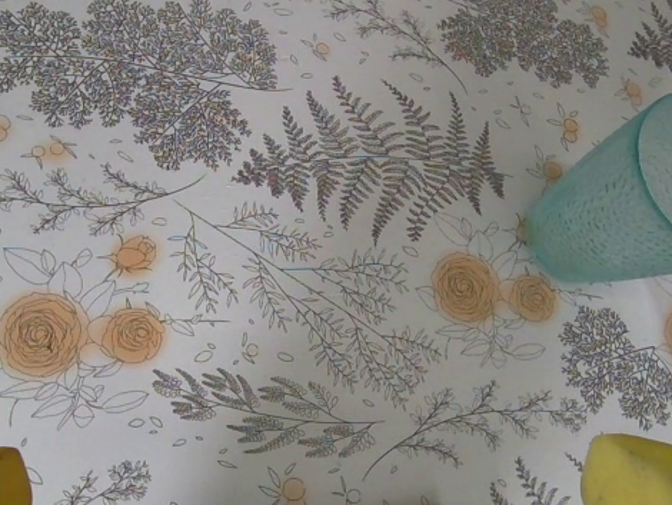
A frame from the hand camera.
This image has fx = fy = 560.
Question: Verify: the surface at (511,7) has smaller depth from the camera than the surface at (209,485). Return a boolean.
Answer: false

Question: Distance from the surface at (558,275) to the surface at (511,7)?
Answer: They're about 18.3 cm apart.

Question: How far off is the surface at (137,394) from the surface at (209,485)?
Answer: Best guess: 5.3 cm.

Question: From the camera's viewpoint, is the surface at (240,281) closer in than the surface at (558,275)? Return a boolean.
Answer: true

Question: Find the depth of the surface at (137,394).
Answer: 25.0 cm, roughly.

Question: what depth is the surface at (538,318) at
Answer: The surface at (538,318) sits about 31.8 cm away.

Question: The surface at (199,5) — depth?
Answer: About 31.5 cm from the camera.

